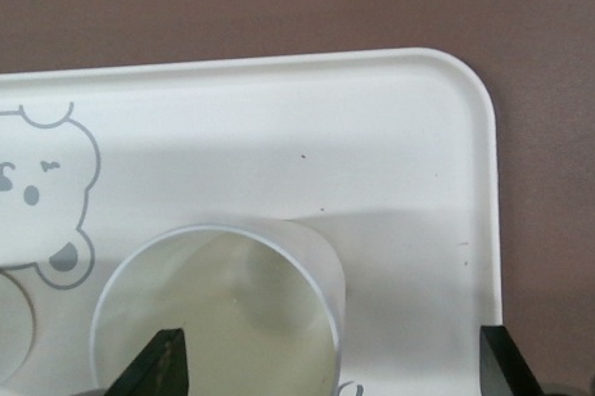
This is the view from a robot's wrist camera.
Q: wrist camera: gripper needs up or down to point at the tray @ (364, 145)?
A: up
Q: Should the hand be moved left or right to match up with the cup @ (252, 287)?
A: left
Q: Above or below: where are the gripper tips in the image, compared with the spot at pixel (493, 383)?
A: above
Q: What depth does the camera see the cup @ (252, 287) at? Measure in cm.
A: 22.8
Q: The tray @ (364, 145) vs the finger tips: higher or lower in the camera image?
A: higher
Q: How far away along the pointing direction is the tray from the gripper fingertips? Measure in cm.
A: 6.9
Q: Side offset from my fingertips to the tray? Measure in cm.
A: 1.1 right
